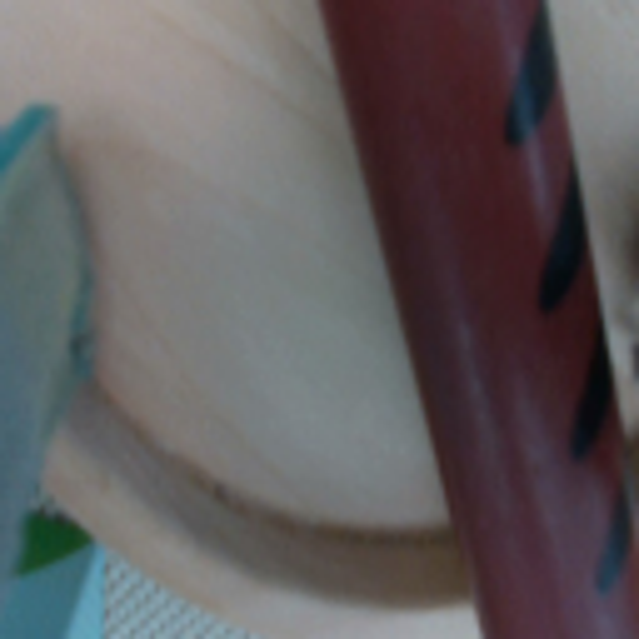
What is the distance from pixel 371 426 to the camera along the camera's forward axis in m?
0.088

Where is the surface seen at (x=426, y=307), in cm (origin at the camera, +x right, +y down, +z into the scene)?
(1.1, -0.1, 6.1)

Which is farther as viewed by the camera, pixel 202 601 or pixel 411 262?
pixel 202 601

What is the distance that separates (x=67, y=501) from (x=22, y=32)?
0.045 meters

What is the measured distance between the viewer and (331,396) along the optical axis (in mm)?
87

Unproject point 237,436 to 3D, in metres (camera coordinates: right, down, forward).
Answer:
(-0.012, 0.012, 0.089)

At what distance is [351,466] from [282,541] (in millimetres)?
13

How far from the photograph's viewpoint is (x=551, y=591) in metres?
0.064

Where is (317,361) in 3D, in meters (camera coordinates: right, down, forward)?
(0.000, 0.004, 0.086)

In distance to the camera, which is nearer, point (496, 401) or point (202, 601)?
point (496, 401)

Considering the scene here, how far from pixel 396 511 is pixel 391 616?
1.1cm

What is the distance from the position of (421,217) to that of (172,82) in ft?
0.120

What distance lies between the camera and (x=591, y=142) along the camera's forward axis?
7.4 cm

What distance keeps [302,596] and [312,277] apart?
0.033m

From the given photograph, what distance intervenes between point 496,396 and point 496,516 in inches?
0.41

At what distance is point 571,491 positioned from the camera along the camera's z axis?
0.201 ft

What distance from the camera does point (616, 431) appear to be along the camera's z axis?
63 mm

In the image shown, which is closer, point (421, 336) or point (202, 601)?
point (421, 336)

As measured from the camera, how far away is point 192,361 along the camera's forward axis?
8.6 centimetres

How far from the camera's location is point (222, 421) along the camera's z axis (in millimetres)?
89

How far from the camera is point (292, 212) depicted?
0.263 ft
